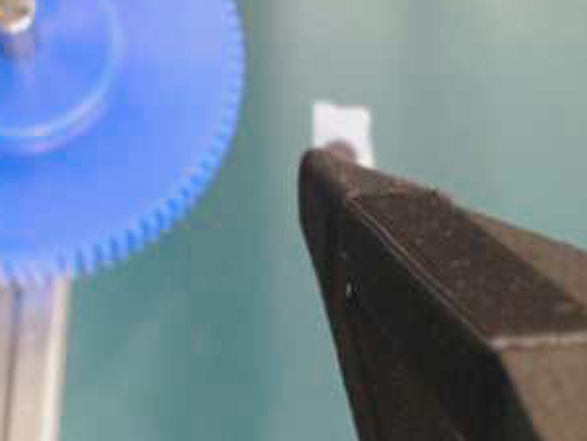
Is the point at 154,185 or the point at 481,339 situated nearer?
the point at 481,339

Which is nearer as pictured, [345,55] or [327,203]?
[327,203]

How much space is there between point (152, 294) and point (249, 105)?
0.216ft

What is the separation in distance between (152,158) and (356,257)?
17.6 cm

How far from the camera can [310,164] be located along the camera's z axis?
0.531ft

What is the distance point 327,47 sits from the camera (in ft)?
1.252

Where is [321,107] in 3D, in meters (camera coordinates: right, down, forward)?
(0.009, -0.034, 0.374)

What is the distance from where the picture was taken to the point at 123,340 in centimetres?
34.1

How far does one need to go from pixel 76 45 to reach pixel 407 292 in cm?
20.2

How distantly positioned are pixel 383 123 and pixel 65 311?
0.111m

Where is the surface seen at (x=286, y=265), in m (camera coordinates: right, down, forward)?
(-0.002, 0.013, 0.354)

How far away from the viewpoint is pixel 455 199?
0.369 meters

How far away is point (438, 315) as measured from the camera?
0.114m

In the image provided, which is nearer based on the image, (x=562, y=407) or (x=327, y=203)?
(x=562, y=407)

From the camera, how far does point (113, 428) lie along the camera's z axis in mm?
332

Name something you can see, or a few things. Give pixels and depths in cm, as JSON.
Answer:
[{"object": "small gear", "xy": [20, 70], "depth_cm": 30.3}]

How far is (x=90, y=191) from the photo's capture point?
306 millimetres

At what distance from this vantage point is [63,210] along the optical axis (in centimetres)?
30.4
